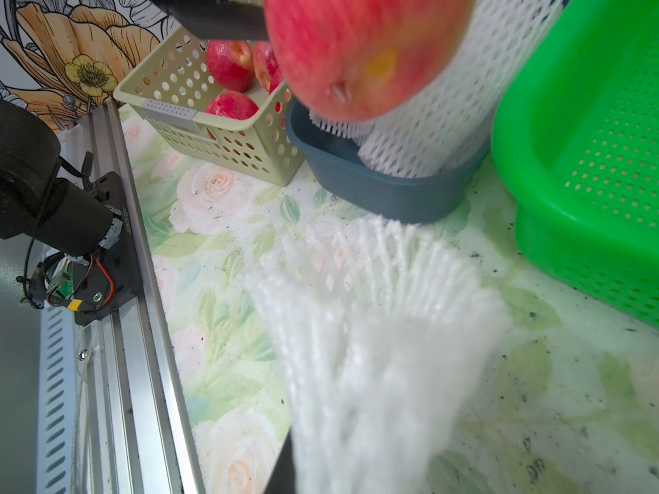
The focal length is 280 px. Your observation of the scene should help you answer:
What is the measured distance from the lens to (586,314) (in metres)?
0.178

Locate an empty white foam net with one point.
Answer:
(373,342)

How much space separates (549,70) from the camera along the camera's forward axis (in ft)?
0.511

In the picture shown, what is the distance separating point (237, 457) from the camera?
0.618 feet

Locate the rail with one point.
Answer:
(138, 342)

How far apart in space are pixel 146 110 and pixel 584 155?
0.395 meters

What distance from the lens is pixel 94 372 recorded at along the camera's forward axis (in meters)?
0.246

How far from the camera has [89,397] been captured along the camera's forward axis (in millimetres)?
236

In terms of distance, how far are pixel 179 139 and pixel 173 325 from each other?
0.197 metres

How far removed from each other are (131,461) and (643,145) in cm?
45.3

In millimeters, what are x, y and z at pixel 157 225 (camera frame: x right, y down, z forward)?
(-197, -22, 315)

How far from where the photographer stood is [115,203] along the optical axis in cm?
34.0

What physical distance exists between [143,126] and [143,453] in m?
0.407

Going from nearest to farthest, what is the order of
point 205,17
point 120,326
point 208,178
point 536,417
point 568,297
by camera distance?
point 205,17 < point 536,417 < point 568,297 < point 120,326 < point 208,178

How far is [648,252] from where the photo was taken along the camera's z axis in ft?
0.329

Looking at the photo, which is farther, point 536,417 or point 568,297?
point 568,297

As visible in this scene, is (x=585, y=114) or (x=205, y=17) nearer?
(x=205, y=17)

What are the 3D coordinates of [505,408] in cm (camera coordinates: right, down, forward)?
(10.6, 9.1, 16.6)

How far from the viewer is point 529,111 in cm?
14.7
